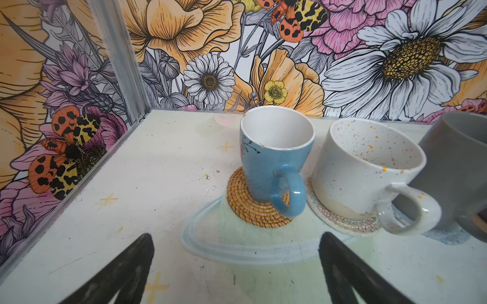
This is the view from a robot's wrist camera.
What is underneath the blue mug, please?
A woven tan coaster

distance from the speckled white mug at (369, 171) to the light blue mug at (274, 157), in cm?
9.2cm.

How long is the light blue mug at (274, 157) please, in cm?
11.7cm.

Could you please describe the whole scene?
Three mugs, one blue, one white and one grey, stand together on a pale surface with faint painted designs. Behind them is a colourful wall covering with large flowers and ladybirds. Two dark gripper fingers reach in from the bottom of the view.

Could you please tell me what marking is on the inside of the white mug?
Small orange-yellow speckles

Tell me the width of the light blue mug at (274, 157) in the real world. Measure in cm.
6.6cm.

